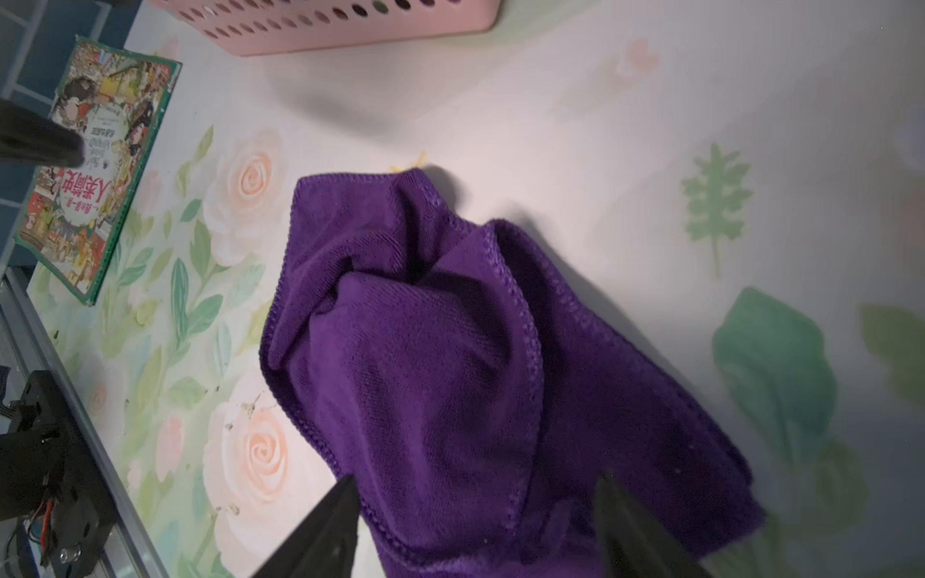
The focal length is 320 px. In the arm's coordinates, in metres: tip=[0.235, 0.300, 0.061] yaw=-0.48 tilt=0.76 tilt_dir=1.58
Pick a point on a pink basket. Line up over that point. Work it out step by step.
Pink basket: at (252, 27)
Spot straight below the gripper: (498, 458)
Offset right in the picture ≈ -0.160 m
Offset up in the picture ≈ 0.231 m
Picture right, in the arm's axes = (cos(yaw), sin(yaw)) = (cos(-0.48), sin(-0.48)) = (0.887, -0.462)
Picture up, in the arm's axes = (-sin(yaw), cos(yaw)) = (0.462, 0.887)
Move = offset right × picture right + offset up × picture up = -0.160 × (0.887, -0.462) + 0.231 × (0.462, 0.887) = (-0.035, 0.279) m
New position = tip + move = (0.235, 0.300) + (-0.035, 0.279) = (0.200, 0.579) m
Length of the move = √((-0.035)² + 0.279²) = 0.281 m
Lined up already (within 0.02 m)? 0.281 ≥ 0.02, so no
